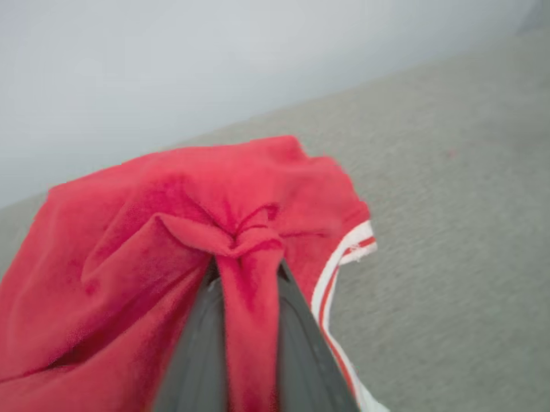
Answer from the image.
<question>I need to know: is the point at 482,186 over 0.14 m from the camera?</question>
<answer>Yep.</answer>
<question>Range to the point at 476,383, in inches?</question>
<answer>6.5 in.</answer>
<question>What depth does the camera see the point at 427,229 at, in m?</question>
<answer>0.216 m.</answer>
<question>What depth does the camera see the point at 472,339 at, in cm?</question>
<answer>17.8 cm.</answer>
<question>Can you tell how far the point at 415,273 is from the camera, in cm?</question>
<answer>19.9 cm.</answer>
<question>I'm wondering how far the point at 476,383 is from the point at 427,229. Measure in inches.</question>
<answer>3.8 in.</answer>
